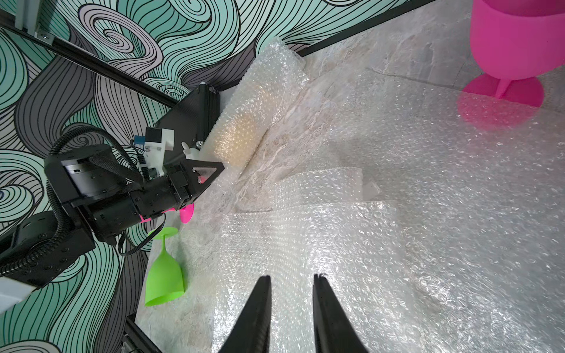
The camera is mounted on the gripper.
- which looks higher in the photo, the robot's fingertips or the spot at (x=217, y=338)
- In the photo, the robot's fingertips appear higher than the spot at (x=217, y=338).
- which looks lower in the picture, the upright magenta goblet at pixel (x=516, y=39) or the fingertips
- In the picture, the fingertips appear lower than the upright magenta goblet at pixel (x=516, y=39).
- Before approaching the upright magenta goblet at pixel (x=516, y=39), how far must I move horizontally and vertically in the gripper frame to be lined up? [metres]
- Move 0.155 metres to the right and 0.105 metres up.
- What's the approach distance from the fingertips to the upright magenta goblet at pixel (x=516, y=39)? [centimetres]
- 9.7 centimetres ahead.
